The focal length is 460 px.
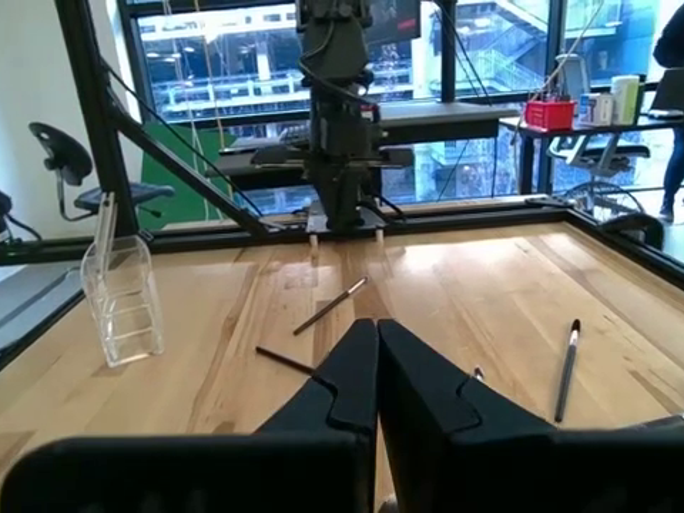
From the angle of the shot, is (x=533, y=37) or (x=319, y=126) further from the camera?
(x=533, y=37)

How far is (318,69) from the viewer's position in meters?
0.450

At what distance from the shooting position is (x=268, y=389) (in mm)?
397

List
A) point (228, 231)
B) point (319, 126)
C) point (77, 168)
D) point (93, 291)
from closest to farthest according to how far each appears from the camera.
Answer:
point (93, 291)
point (319, 126)
point (228, 231)
point (77, 168)

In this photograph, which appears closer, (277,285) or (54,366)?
(54,366)

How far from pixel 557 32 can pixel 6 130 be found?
154.65 inches

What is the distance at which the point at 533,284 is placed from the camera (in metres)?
0.550

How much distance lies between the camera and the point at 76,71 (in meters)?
0.653

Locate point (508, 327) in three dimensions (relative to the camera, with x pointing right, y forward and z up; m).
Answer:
(0.167, 0.464, -0.071)

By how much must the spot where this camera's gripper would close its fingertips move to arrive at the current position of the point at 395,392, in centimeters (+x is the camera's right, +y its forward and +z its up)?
(0.0, -2.6, -0.6)

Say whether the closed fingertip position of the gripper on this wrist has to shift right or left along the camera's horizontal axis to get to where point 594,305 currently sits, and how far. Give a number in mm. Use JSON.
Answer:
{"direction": "right", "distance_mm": 261}

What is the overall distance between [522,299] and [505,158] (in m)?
2.731

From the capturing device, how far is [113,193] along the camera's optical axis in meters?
0.714

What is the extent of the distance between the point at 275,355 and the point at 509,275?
1.038ft

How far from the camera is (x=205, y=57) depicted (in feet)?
10.860

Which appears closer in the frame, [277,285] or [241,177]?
[277,285]

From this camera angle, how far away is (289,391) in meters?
0.393

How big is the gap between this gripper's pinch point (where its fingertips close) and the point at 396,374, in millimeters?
28

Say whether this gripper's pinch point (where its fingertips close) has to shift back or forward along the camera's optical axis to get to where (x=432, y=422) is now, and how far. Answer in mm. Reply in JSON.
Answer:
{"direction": "back", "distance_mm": 45}

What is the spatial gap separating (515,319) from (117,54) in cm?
344.9

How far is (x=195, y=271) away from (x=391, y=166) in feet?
1.090

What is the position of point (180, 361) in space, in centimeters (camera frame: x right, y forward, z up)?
(-15.9, 44.9, -10.3)

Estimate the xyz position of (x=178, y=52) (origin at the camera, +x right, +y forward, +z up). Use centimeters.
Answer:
(-118.4, 329.7, 148.2)

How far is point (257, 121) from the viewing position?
3454 mm

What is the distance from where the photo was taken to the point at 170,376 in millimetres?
424

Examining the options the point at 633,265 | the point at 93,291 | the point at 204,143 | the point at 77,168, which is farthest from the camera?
the point at 204,143

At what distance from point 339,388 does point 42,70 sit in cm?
362.9
